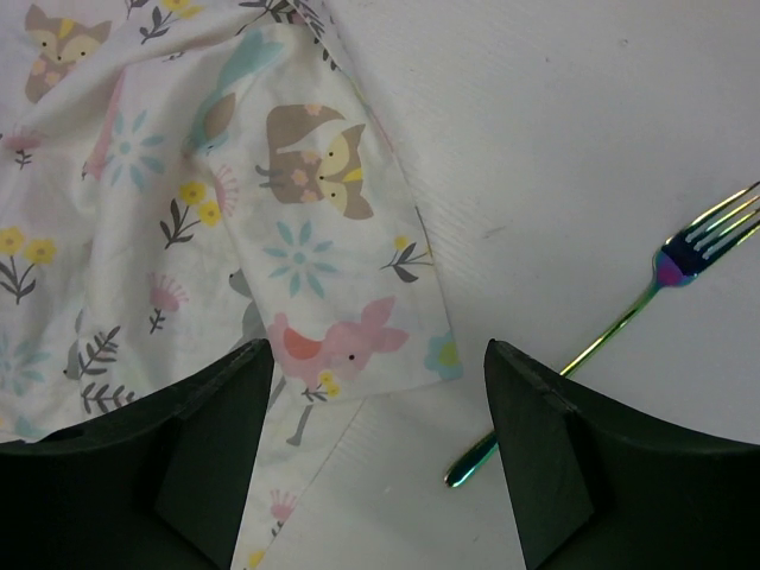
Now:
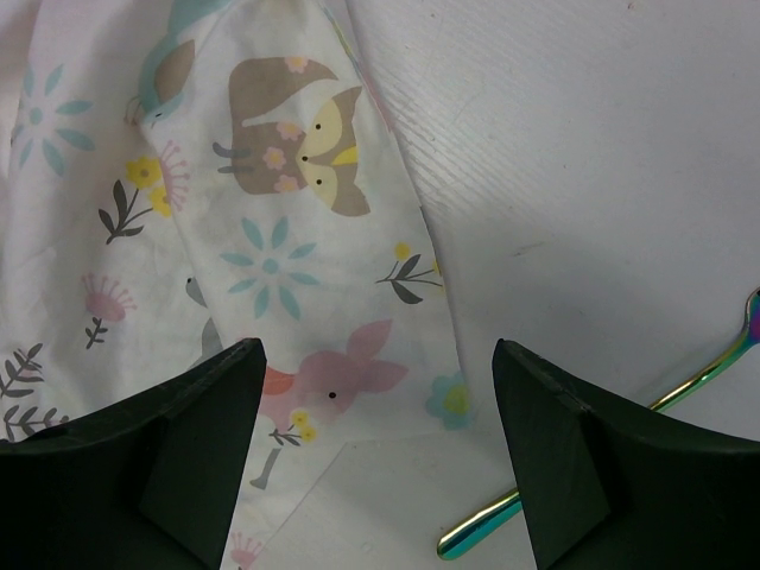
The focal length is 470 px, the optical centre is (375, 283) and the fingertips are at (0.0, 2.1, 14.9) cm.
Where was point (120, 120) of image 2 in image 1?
[178, 153]
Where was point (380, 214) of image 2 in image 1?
[382, 216]
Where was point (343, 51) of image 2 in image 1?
[355, 98]
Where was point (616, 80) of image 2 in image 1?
[543, 109]
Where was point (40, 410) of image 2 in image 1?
[111, 387]
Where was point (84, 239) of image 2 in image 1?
[150, 244]
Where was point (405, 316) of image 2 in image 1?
[405, 292]
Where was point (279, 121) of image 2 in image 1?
[302, 150]
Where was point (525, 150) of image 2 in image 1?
[484, 161]
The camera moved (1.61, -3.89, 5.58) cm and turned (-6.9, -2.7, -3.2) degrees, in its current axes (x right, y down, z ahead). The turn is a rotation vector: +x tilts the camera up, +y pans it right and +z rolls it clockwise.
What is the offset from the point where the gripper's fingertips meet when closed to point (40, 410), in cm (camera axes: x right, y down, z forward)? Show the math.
Match in image 1: (111, 387)
Lens distortion: small
Without the rotation = (111, 387) rotated by (6.9, 2.7, 3.2) degrees = (140, 314)
Shift in x = 140 − 40 = 100 px
Pixels from centre = 140 − 375 = -235 px
Depth = (focal length × move right − pixels from centre × move ahead) / shift = (470 × 1.61 − (-235) × 5.58) / 100 = (756.7 − (-1311.3)) / 100 = 2068 / 100 = 20.7 cm
Right of the camera ≈ -15.0 cm
Down from the camera ≈ 5.7 cm
From the fingertips = (right, down, depth) − fingertips = (-15.0, 5.7, 20.7) − (0.0, 2.1, 14.9) = (-15.0, 3.6, 5.8) cm
Between the fingers? no
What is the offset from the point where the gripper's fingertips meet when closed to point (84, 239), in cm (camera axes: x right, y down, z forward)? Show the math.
Match in image 1: (150, 244)
Lens distortion: small
Without the rotation = (150, 244) rotated by (6.9, 2.7, 3.2) degrees = (177, 176)
Shift in x = 177 − 84 = 93 px
Pixels from centre = 177 − 375 = -198 px
Depth = (focal length × move right − pixels from centre × move ahead) / shift = (470 × 1.61 − (-198) × 5.58) / 93 = (756.7 − (-1104.84)) / 93 = 1861.54 / 93 = 20.0 cm
Right of the camera ≈ -12.6 cm
Down from the camera ≈ -1.9 cm
From the fingertips = (right, down, depth) − fingertips = (-12.6, -1.9, 20.0) − (0.0, 2.1, 14.9) = (-12.6, -4.0, 5.1) cm
Between the fingers? no
